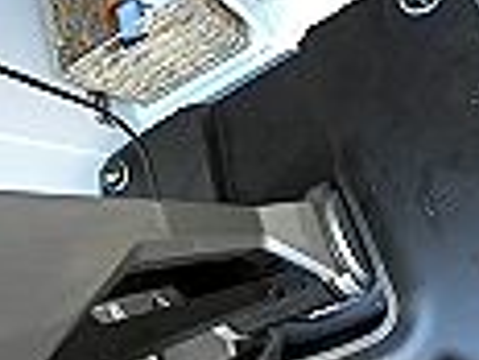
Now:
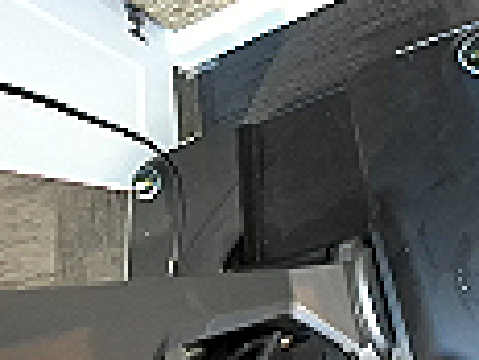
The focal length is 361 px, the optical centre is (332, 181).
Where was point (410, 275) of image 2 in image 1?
[380, 211]
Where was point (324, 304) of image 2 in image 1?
[296, 237]
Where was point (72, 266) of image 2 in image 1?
hidden
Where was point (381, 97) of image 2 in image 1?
[331, 51]
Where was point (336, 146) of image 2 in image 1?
[296, 108]
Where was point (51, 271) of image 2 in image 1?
hidden
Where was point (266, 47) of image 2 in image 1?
hidden
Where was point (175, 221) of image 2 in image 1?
hidden
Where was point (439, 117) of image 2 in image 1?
[388, 61]
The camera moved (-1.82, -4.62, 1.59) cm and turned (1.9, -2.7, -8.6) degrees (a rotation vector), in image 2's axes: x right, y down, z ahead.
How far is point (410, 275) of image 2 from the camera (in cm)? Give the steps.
Match in image 1: (380, 211)
Lens distortion: small
With the camera's turn undone = (380, 211) rotated by (-1.9, 2.7, 8.6) degrees = (392, 232)
Shift in y = 232 - 275 = -43 px
Pixels from centre = 232 - 181 = 51 px
Depth = (focal length * move down - pixels from centre * move ahead) / shift = (361 * (-4.62) - 51 * 1.59) / (-43) = (-1667.82 - 81.09) / (-43) = -1748.91 / (-43) = 40.7 cm
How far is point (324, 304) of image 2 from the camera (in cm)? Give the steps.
Match in image 1: (296, 237)
Lens distortion: small
With the camera's turn undone = (296, 237) rotated by (-1.9, 2.7, 8.6) degrees = (304, 244)
Shift in y = 244 - 304 = -60 px
Pixels from centre = 244 - 181 = 63 px
Depth = (focal length * move down - pixels from centre * move ahead) / shift = (361 * (-4.62) - 63 * 1.59) / (-60) = (-1667.82 - 100.17) / (-60) = -1767.99 / (-60) = 29.5 cm
